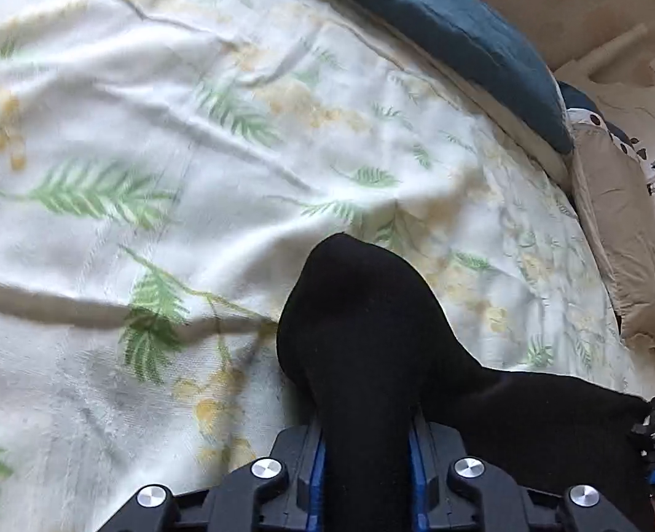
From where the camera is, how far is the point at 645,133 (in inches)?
30.17

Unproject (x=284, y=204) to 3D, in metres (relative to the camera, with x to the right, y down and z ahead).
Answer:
(-0.019, -0.026, 0.159)

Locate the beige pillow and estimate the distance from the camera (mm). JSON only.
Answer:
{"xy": [628, 249], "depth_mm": 506}

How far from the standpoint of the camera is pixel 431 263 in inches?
8.38

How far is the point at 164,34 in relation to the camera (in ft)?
0.55

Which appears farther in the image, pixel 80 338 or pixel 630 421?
pixel 630 421

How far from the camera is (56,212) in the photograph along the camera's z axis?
96mm

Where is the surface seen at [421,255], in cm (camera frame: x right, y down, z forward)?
(5.3, -0.6, 20.8)

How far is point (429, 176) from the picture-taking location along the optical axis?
0.862 feet

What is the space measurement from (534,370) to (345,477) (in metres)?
0.21

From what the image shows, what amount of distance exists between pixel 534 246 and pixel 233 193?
1.159ft

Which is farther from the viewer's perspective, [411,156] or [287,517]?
[411,156]

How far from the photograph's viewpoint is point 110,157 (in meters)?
0.12

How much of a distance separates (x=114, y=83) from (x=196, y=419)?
140 mm

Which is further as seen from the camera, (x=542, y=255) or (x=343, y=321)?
(x=542, y=255)

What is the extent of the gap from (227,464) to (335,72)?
10.72 inches

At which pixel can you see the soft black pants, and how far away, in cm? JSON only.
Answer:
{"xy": [370, 347], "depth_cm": 10.4}

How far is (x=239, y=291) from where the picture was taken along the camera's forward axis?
12.3 cm

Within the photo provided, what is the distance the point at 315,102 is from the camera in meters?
0.22

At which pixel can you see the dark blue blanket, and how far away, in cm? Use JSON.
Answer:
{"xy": [419, 3], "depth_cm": 39.7}
